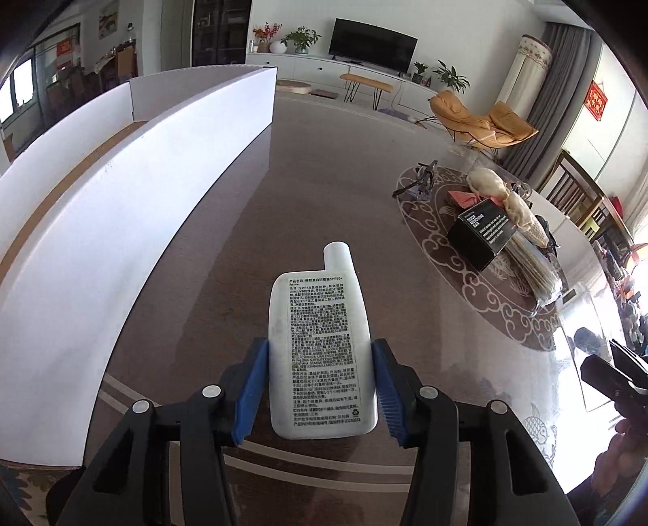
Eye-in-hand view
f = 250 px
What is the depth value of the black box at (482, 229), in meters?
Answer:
0.235
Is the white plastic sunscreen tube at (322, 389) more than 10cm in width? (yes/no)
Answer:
no
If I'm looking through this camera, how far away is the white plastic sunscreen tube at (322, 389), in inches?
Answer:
4.5
